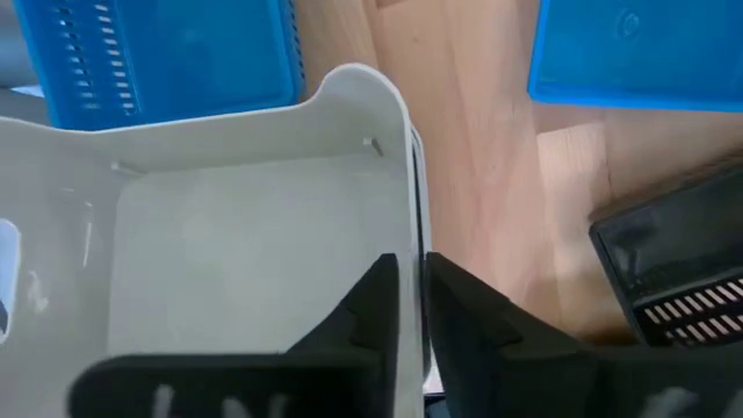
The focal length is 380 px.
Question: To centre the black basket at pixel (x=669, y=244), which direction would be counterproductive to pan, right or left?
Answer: Left.

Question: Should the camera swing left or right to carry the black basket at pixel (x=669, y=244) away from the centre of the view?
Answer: Left.

